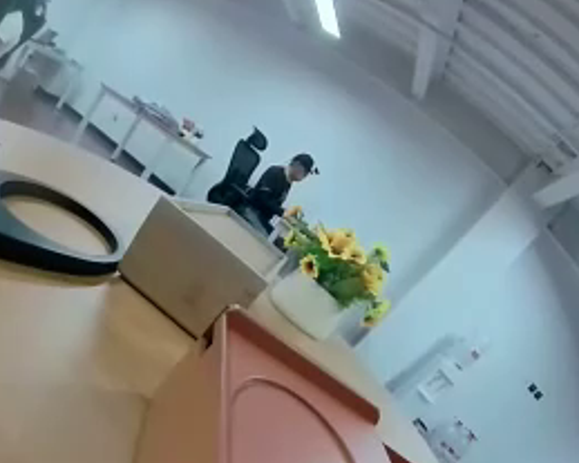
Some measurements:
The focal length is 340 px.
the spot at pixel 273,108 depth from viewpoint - 405.9 centimeters
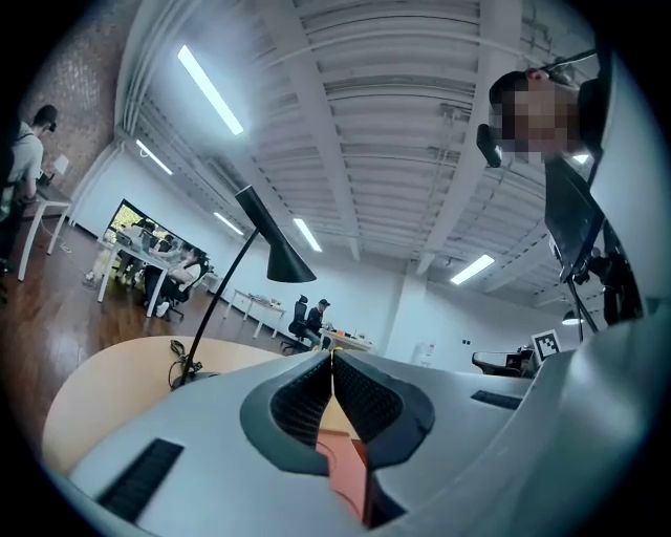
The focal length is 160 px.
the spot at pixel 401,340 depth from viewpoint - 318.8 centimeters
